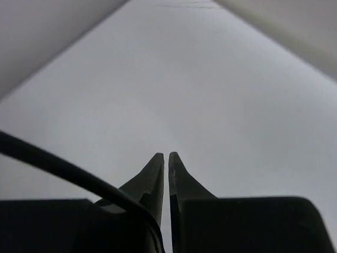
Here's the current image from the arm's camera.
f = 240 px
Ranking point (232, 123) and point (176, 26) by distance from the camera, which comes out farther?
point (176, 26)
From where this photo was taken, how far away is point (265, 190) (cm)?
35.8
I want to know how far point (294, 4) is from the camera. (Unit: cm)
42.4
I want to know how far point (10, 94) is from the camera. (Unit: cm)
72.8
